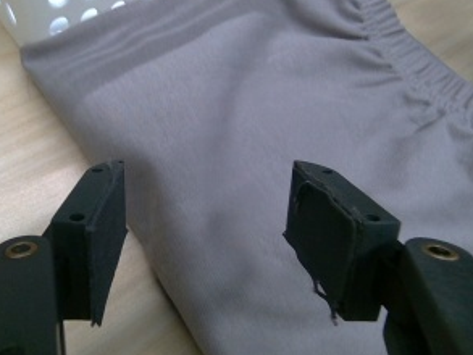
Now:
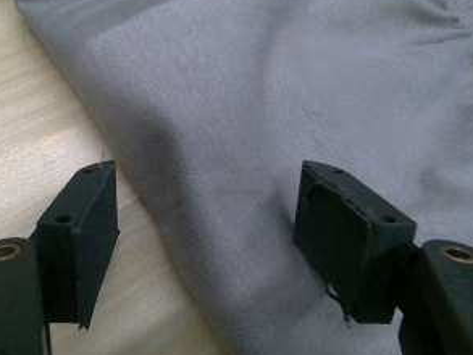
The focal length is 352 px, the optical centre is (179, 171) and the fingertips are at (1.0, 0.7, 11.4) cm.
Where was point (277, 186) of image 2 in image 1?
[242, 210]
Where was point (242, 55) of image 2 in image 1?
[209, 105]
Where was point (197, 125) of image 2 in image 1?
[172, 164]
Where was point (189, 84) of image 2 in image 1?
[166, 132]
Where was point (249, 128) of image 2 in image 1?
[215, 164]
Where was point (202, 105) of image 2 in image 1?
[176, 148]
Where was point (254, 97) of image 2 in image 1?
[219, 139]
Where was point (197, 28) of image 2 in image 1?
[172, 84]
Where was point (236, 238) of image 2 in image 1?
[210, 251]
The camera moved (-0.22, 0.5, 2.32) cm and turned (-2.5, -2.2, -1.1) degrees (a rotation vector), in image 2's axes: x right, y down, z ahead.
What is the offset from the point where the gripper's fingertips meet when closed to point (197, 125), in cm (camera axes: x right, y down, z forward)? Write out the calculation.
Match in image 1: (172, 164)
Lens distortion: small
Corrected for the turn = (172, 164) rotated by (2.5, 2.2, 1.1) degrees = (186, 149)
Shift in y = 149 - 125 = 24 px
Pixels from centre = 149 - 171 = -22 px
Depth = (focal length * move down - pixels from centre * move ahead) / shift = (352 * 0.5 - (-22) * 2.32) / 24 = (176 - (-51.04)) / 24 = 227.04 / 24 = 9.5 cm
Right of the camera = (x - centre x) * depth / focal length = (197 - 179) * 9.5 / 352 = 0.5 cm
Down from the camera = (y - centre y) * depth / focal length = (125 - 171) * 9.5 / 352 = -1.2 cm
Offset = (right, down, depth) - fingertips = (0.5, -1.2, 9.5) - (1.0, 0.7, 11.4) = (-0.5, -1.9, -1.9) cm
Between the fingers? no
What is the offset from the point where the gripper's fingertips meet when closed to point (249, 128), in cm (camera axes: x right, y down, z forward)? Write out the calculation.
Match in image 1: (215, 164)
Lens distortion: small
Corrected for the turn = (215, 164) rotated by (2.5, 2.2, 1.1) degrees = (229, 149)
Shift in y = 149 - 128 = 21 px
Pixels from centre = 149 - 171 = -22 px
Depth = (focal length * move down - pixels from centre * move ahead) / shift = (352 * 0.5 - (-22) * 2.32) / 21 = (176 - (-51.04)) / 21 = 227.04 / 21 = 10.8 cm
Right of the camera = (x - centre x) * depth / focal length = (249 - 179) * 10.8 / 352 = 2.1 cm
Down from the camera = (y - centre y) * depth / focal length = (128 - 171) * 10.8 / 352 = -1.3 cm
Offset = (right, down, depth) - fingertips = (2.1, -1.3, 10.8) - (1.0, 0.7, 11.4) = (1.1, -2.0, -0.6) cm
Between the fingers? no
